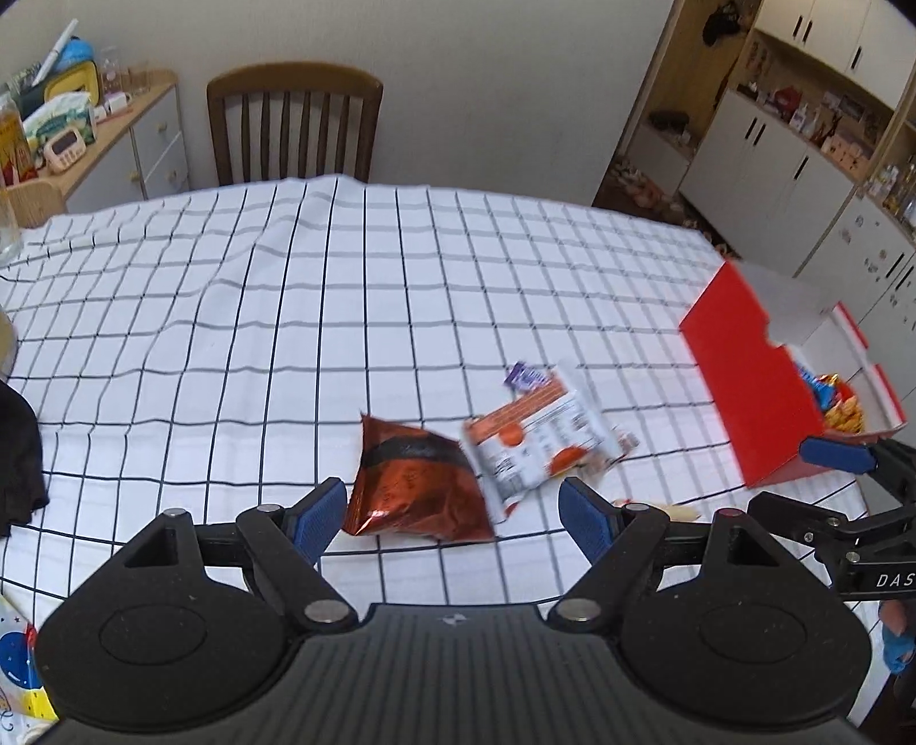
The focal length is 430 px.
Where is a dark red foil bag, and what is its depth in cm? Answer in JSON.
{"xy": [413, 481], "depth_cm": 21.4}
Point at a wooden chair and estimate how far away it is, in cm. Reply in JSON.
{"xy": [296, 78], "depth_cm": 74.1}
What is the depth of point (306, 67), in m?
0.724
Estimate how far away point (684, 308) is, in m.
0.456
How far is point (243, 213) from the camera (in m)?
0.401
